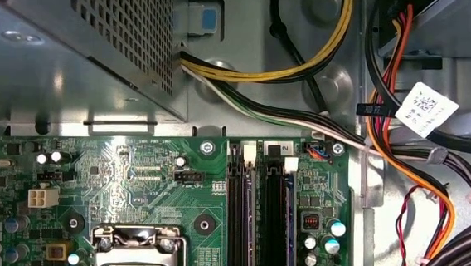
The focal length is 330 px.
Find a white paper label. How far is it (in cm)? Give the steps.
Location: (425, 109)
Endpoints: (406, 96), (442, 123)
Apparent size = √((442 − 406)² + (123 − 96)²) = 45 px
Physical size ≈ 1.3 cm
Depth = focal length × physical size ÷ apparent size = 330 × 1.3 ÷ 45 = 9.5 cm
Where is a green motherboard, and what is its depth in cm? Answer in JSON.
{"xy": [53, 200], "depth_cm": 18.2}
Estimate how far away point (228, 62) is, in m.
0.196
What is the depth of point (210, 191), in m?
0.184
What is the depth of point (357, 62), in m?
0.193
